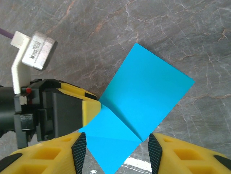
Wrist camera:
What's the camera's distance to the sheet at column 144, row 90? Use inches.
Roughly 7.8 in from the viewpoint.
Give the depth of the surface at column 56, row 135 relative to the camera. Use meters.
Close to 0.168 m.
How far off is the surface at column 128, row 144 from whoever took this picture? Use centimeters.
Its depth is about 20.4 cm.
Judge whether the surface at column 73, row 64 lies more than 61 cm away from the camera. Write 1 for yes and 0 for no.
0
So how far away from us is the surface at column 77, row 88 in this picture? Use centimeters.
I'd say 23.4 cm.
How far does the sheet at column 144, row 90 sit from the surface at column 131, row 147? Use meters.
Estimated: 0.083 m.
